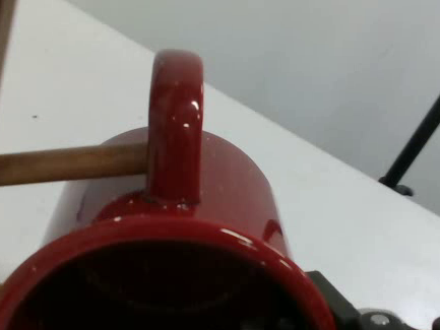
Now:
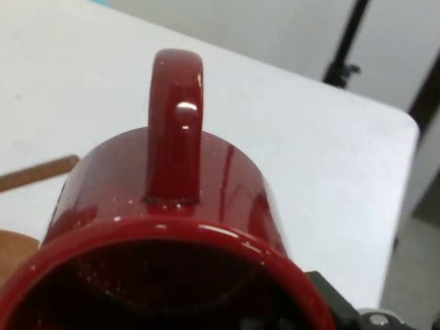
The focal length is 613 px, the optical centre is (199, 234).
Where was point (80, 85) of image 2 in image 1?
[115, 125]
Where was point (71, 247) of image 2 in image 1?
moved
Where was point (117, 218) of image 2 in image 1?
moved
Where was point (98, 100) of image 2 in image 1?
hidden
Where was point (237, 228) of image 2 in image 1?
moved
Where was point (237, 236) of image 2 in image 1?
moved
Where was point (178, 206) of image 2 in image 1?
moved
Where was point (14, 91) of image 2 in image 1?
[31, 111]
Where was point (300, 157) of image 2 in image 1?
[376, 270]
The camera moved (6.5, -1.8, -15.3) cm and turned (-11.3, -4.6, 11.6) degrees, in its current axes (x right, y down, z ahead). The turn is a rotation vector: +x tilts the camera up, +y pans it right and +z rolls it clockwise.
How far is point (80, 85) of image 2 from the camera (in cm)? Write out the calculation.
In image 1: (115, 125)
Lens distortion: small
Corrected for the turn = (115, 125) rotated by (11.3, 4.6, -11.6) degrees = (128, 12)
Disparity in y = 12 - 85 = -73 px
Pixels from centre = 12 - 234 = -222 px
Depth = (focal length * move down - pixels from centre * move ahead) / disparity = (613 * (-1.8) - (-222) * (-15.3)) / (-73) = (-1103.4 - 3396.6) / (-73) = -4500 / (-73) = 61.6 cm
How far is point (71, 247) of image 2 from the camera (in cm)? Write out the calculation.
In image 1: it moved, so can't triangulate
Depth by eye ~ 13.4 cm
